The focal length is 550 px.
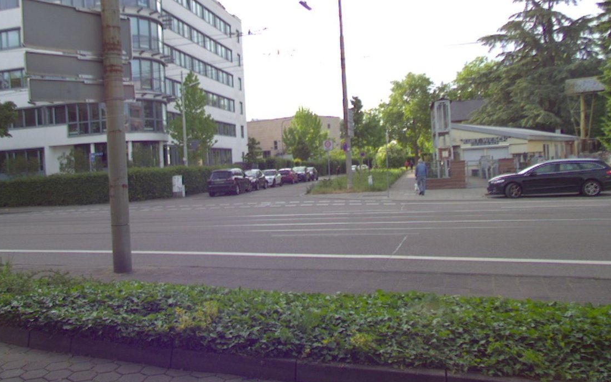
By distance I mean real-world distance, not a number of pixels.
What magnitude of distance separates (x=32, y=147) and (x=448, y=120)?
30.5 m

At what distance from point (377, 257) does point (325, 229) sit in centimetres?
460

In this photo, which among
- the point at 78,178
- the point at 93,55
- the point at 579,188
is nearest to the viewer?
the point at 93,55

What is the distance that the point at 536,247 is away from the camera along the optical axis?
1097 cm

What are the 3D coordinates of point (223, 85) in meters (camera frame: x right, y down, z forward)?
(-10.06, -12.37, 65.85)

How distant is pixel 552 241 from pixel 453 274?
13.6 ft

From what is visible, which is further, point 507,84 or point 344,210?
point 507,84

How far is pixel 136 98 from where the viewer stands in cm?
961

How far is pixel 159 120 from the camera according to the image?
41960mm

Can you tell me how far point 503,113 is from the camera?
245 ft

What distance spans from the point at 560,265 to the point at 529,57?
7856cm

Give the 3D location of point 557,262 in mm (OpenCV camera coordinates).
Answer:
(3997, 1115, 9565)

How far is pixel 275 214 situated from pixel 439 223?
7.07 meters

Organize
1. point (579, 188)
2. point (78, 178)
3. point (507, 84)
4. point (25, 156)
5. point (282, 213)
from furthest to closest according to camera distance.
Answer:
point (507, 84)
point (25, 156)
point (78, 178)
point (579, 188)
point (282, 213)

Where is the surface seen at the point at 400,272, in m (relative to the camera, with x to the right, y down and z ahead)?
(1.49, 1.27, 9.21)

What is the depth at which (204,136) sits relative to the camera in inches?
1608

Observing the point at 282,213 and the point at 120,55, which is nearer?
the point at 120,55

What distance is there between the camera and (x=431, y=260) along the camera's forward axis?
10130 mm

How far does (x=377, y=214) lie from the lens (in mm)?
18510

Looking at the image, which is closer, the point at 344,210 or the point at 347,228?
the point at 347,228

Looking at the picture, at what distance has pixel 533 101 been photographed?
237ft

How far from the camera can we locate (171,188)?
33.5 metres

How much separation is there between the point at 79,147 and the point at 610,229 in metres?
36.7
